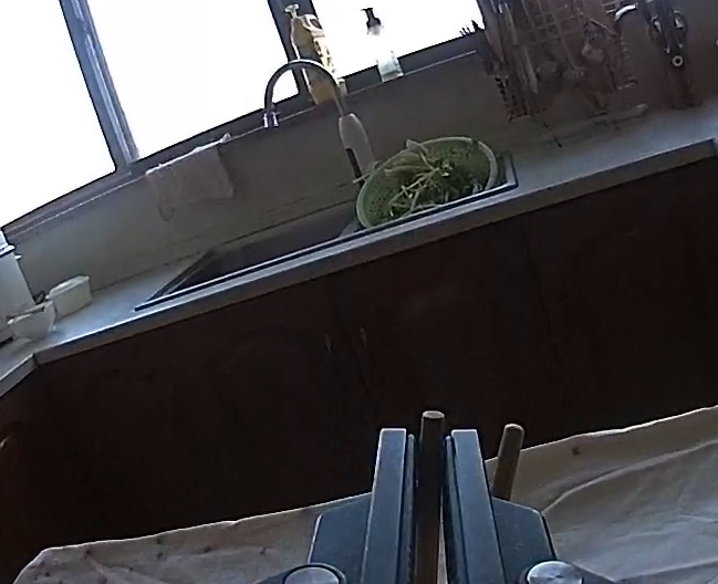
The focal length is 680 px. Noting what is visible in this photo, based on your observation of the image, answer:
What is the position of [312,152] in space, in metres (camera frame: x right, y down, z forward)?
(-0.117, -0.345, 1.667)

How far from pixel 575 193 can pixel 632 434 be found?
0.718 m

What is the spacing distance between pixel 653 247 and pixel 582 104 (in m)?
0.446

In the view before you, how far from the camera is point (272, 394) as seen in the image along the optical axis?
1296 mm

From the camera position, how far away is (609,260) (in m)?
1.097

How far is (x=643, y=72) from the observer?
52.70 inches

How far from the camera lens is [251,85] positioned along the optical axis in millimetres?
1867

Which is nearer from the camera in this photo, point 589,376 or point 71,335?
point 589,376

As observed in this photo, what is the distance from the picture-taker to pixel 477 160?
1.336 metres

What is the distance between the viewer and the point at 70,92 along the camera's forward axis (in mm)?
1956

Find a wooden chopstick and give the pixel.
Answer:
(428, 455)

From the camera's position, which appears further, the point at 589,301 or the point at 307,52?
the point at 307,52

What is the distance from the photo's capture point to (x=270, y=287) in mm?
1222

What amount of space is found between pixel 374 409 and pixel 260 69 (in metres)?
1.073

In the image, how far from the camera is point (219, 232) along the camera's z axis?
5.847ft

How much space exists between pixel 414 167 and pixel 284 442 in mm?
625

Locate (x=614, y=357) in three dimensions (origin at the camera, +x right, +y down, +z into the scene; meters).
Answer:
(0.454, 0.120, 1.153)

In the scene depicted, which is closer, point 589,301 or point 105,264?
point 589,301
